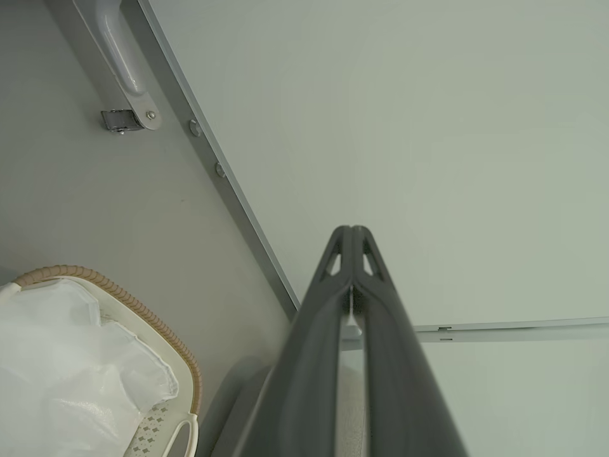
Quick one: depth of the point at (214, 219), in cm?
About 74 centimetres.
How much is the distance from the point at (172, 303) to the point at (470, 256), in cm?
About 62 centimetres.
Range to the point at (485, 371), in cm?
About 86 centimetres.
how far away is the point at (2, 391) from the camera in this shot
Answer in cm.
About 34 centimetres.
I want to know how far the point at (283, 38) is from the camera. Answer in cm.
About 51 centimetres.
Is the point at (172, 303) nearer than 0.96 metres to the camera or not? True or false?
True.
